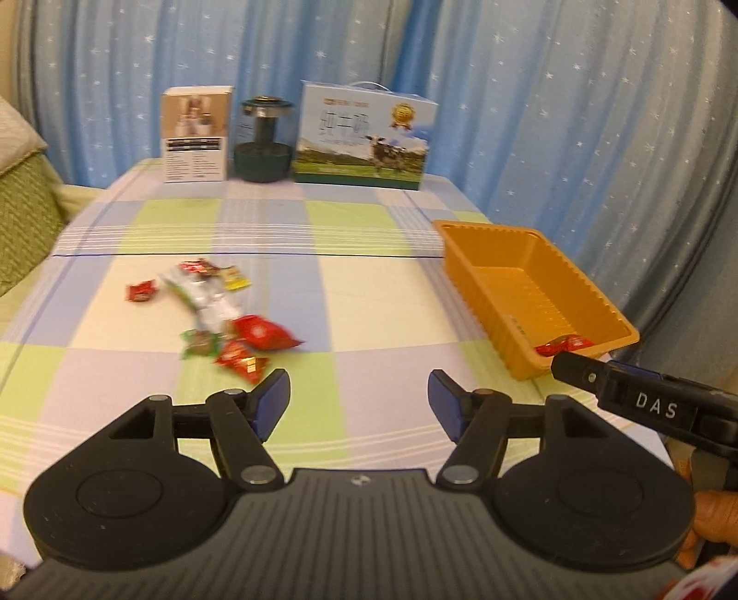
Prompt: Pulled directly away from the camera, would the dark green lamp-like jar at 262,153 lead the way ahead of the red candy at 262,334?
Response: Yes.

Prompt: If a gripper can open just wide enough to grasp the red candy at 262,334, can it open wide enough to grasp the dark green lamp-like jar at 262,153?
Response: No.

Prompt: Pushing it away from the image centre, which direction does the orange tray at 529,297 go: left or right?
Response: Right.

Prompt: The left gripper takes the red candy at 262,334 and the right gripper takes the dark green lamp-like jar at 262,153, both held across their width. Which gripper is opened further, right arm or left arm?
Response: Right arm.

